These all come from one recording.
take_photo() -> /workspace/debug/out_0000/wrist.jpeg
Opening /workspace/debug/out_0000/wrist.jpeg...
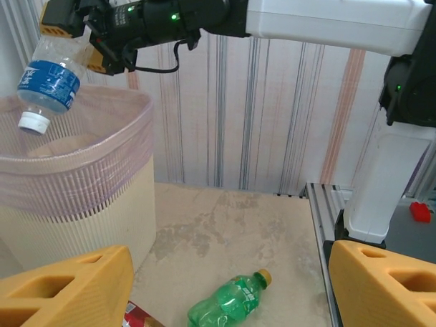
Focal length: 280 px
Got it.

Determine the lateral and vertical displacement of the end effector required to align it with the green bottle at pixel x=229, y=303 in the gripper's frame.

Along its own axes, the gripper should go toward the green bottle at pixel x=229, y=303 by 0.2 cm to the right and 31.8 cm down.

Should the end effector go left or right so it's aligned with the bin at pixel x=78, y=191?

To line up with the bin at pixel x=78, y=191, the gripper must shift left.

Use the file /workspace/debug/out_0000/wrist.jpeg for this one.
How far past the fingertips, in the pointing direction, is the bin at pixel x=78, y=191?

Ignoring sideways offset, the bin at pixel x=78, y=191 is ahead of the fingertips along the approach axis by 21.8 cm.

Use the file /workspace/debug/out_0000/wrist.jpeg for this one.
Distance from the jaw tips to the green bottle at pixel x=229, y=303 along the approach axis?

The approach-axis offset between the TCP and the green bottle at pixel x=229, y=303 is 21.0 cm.

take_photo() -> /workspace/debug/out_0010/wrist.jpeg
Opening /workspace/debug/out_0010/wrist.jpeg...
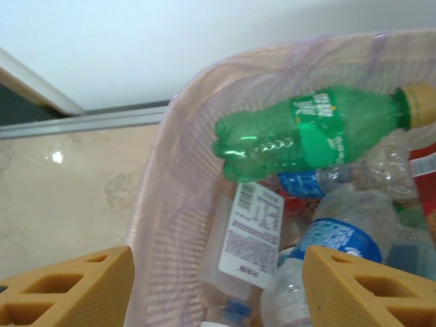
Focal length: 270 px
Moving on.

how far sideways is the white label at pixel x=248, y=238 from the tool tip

Laterally, the white label at pixel x=248, y=238 lies away from the gripper tips by 2.6 cm to the right.

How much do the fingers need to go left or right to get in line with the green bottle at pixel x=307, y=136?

To be in line with the green bottle at pixel x=307, y=136, the fingertips should slide 6.3 cm to the right.

